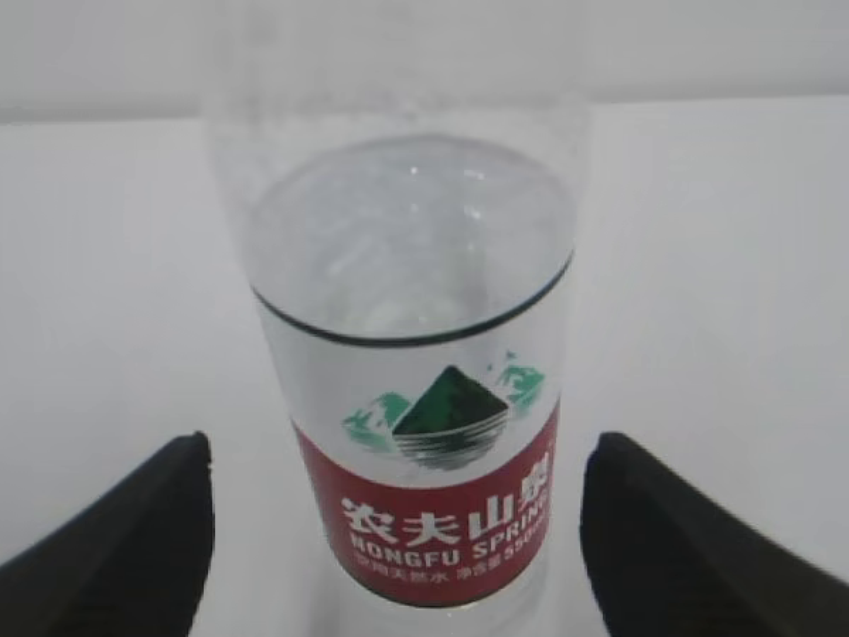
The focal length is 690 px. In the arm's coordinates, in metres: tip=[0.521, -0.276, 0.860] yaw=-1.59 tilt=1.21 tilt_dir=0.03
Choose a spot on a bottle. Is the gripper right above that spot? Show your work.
Bottle: pixel (418, 411)
Spot straight below the gripper: (399, 494)
Gap right in the picture ≈ 0.005 m
Gap up in the picture ≈ 0.004 m
Picture right, in the arm's axes = (cos(yaw), sin(yaw)) = (cos(-1.59), sin(-1.59)) = (-0.019, -1.000)
Picture up, in the arm's axes = (-sin(yaw), cos(yaw)) = (1.000, -0.019)
Move = gap right × picture right + gap up × picture up = 0.005 × (-0.019, -1.000) + 0.004 × (1.000, -0.019) = (0.004, -0.005) m
Goal = tip + move = (0.521, -0.276) + (0.004, -0.005) = (0.525, -0.281) m
Length of the move = √(0.004² + (-0.005)²) = 0.006 m
Lined up (within 0.02 m)? 0.006 < 0.02, so yes
